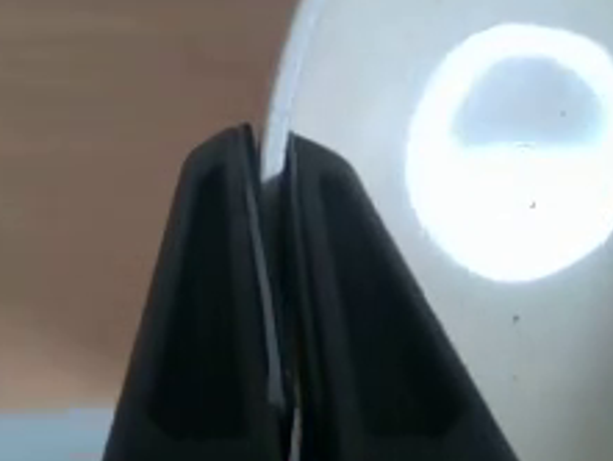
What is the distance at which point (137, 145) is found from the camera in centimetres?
22.9

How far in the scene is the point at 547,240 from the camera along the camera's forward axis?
0.185 metres

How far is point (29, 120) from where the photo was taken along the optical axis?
219 mm

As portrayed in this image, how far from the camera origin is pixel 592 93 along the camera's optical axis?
0.596 feet

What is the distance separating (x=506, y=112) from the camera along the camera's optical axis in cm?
17.7

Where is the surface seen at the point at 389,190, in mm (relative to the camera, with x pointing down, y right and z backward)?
(-8, 15, -170)

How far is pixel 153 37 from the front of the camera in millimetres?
235

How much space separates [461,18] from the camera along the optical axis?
0.541 feet

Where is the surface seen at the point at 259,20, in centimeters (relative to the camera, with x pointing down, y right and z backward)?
(-5.8, -1.4, -24.8)

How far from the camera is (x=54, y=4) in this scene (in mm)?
227

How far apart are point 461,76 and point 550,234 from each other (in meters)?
0.038

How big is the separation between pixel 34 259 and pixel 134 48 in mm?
61

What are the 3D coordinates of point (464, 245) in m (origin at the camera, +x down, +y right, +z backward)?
(0.003, 0.030, -0.179)

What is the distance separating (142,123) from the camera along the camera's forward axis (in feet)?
0.755
